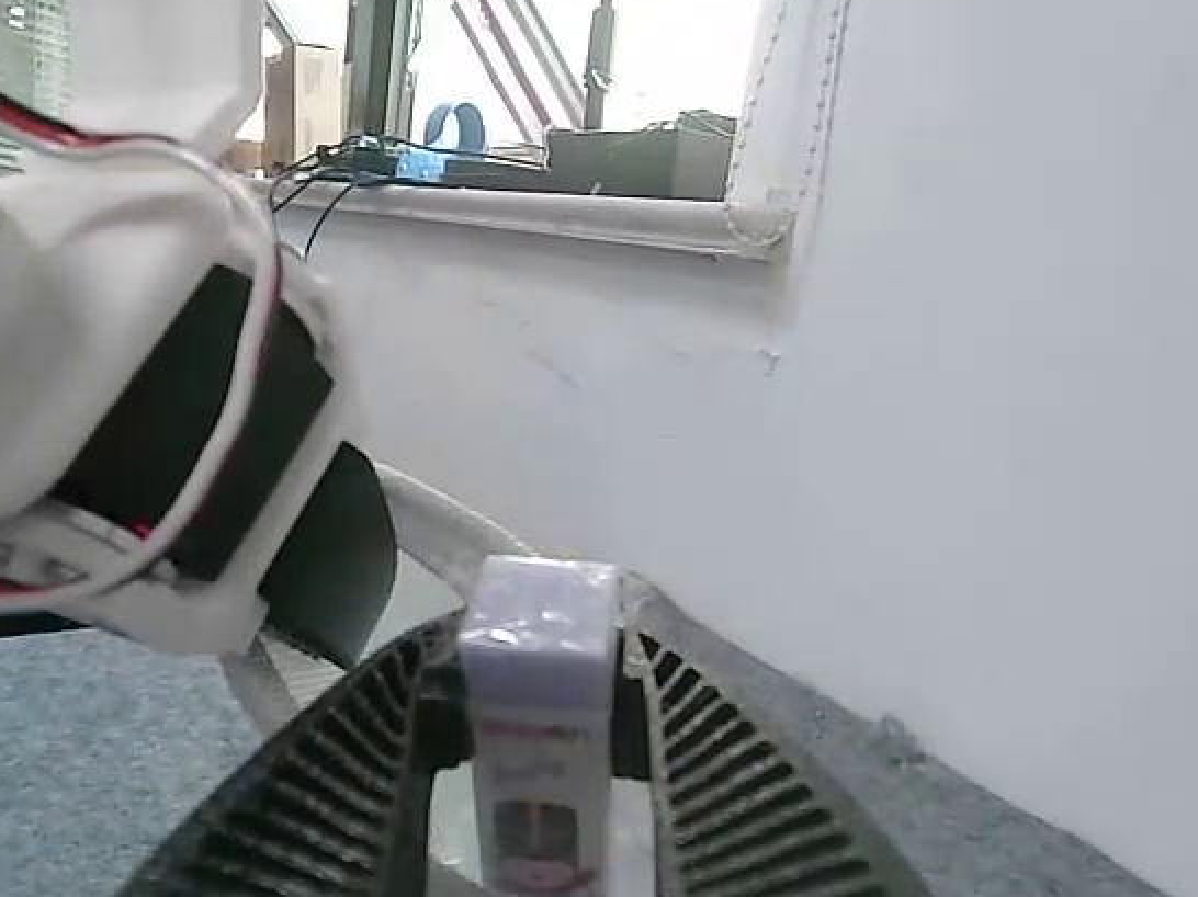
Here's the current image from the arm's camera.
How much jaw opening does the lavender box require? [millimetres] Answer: 18 millimeters
